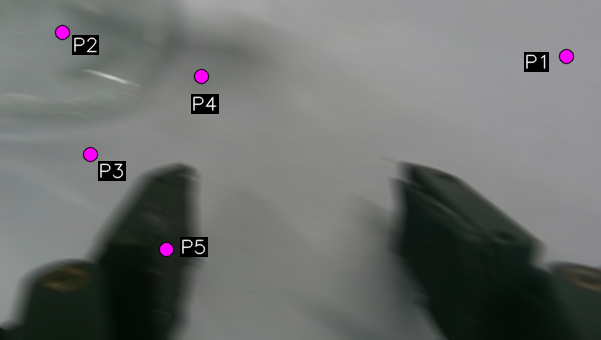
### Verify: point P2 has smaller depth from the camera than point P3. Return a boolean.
false

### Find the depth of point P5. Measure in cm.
around 6.9 centimetres

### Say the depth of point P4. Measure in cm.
around 13.9 centimetres

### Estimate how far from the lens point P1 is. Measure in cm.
around 15.2 centimetres

